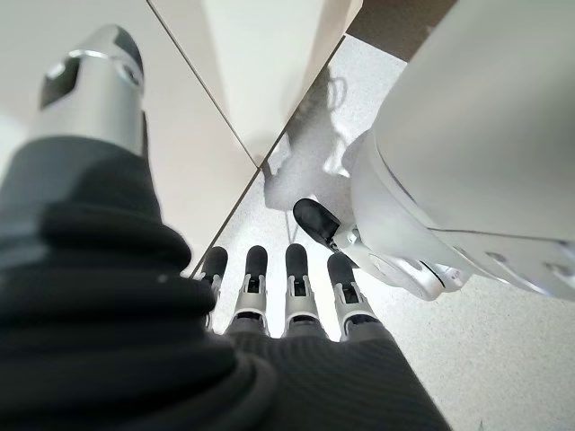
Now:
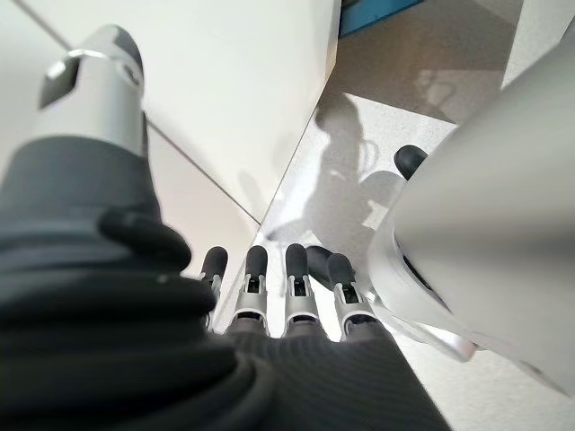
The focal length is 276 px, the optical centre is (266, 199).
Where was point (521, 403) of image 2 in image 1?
[472, 365]
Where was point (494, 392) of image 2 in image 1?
[449, 351]
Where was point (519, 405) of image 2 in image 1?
[470, 366]
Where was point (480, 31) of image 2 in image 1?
out of view
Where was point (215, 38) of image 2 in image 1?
out of view
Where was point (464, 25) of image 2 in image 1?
out of view
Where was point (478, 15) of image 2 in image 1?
out of view
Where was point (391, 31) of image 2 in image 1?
out of view
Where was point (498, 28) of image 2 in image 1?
out of view
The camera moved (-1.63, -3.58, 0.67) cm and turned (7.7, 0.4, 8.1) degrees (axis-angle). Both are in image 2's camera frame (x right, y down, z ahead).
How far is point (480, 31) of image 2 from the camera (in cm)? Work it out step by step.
In image 1: out of view, so can't triangulate
Estimated depth ≈ 69.1 cm
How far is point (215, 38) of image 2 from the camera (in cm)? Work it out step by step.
In image 1: out of view, so can't triangulate
Estimated depth ≈ 22.2 cm
